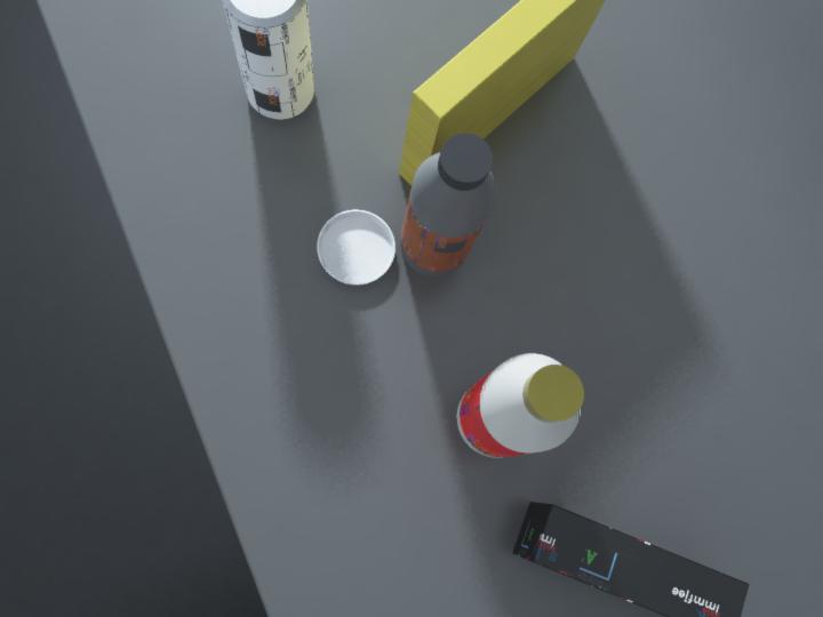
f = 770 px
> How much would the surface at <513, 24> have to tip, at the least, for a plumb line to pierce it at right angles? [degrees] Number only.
0
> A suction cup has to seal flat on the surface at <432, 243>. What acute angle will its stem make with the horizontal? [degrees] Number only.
0
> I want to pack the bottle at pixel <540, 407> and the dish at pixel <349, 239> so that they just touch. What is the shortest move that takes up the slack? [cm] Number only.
10.6
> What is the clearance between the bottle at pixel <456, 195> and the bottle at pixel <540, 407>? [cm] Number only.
8.5
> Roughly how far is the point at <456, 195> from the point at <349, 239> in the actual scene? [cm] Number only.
15.2
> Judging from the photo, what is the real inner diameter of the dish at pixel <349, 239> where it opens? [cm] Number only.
5.6
